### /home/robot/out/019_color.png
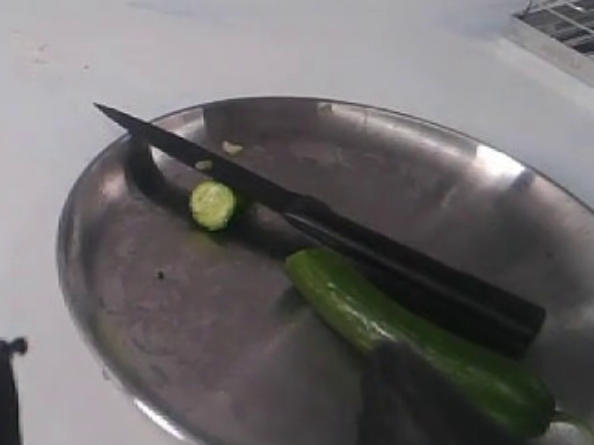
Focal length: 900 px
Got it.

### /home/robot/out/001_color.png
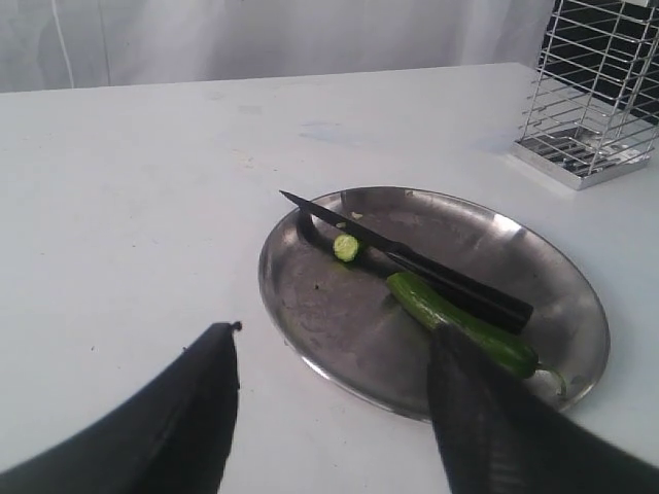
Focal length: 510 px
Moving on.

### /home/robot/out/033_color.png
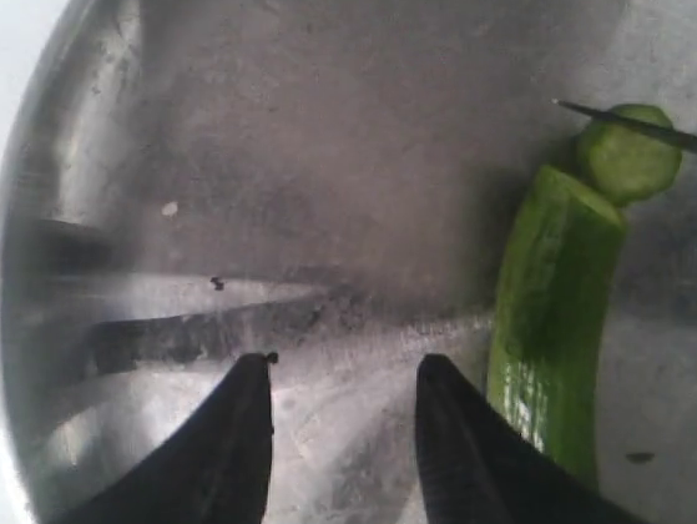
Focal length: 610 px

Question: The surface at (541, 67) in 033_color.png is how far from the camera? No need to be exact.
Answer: 16 centimetres

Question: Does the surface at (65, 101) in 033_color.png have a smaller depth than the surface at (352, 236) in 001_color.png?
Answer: Yes

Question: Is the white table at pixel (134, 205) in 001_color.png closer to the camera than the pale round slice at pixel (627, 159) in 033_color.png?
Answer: No

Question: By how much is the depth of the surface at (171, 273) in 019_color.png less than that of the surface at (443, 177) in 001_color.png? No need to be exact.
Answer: 18 centimetres

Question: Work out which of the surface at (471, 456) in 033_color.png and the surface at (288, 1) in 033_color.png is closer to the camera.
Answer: The surface at (471, 456) in 033_color.png

